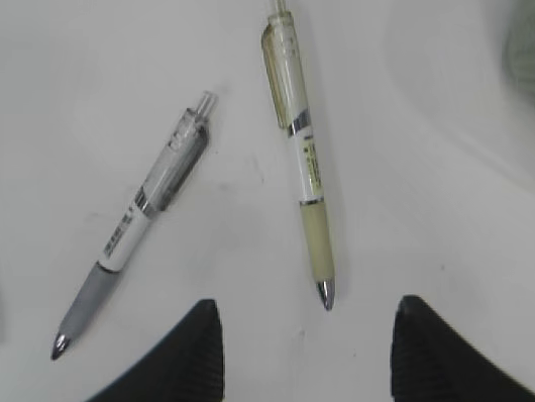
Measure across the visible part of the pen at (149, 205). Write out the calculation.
Real size ≈ 14.6 cm
Edge pixels: (62, 354), (215, 95)
Apparent size = √((215 − 62)² + (354 − 95)²) = 301 px
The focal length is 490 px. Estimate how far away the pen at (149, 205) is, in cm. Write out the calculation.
Distance = focal length × real size ÷ apparent size = 490 × 14.6 ÷ 301 = 23.8 cm
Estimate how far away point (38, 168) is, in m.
0.234
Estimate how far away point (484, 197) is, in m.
0.241
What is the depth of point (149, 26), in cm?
22.5
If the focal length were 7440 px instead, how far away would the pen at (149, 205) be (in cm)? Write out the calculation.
Distance = focal length × real size ÷ apparent size = 7440 × 14.6 ÷ 301 = 360.9 cm
